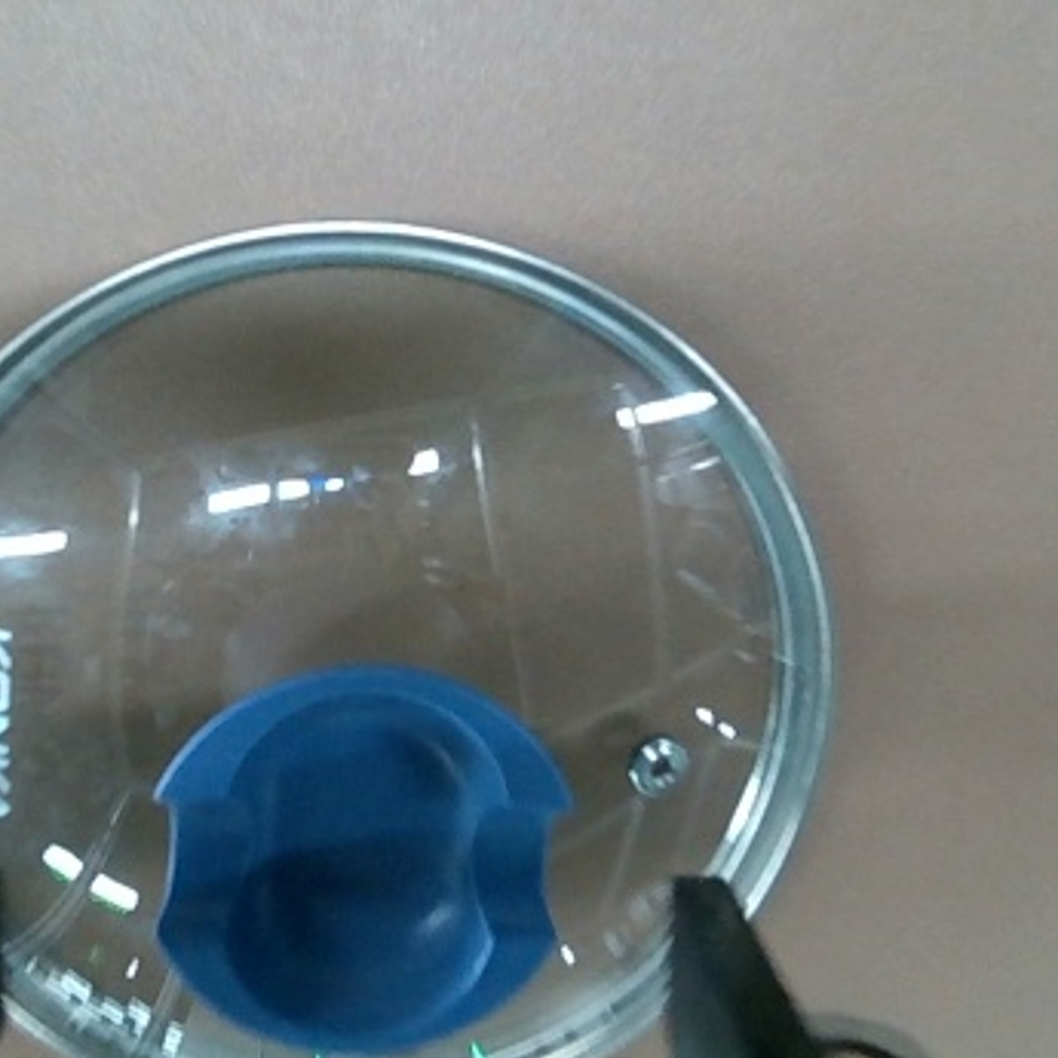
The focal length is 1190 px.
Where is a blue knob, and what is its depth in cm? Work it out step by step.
Position in the image: (366, 857)
Endpoints: (361, 667), (361, 1056)
Size in the image = 1056 - 667 = 389 px
True size ≈ 5.9 cm
Distance = focal length · true size / size in the image = 1190 · 5.9 / 389 = 18.0 cm
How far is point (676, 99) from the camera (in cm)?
19.6
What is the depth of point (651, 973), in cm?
24.2
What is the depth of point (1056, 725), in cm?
23.5
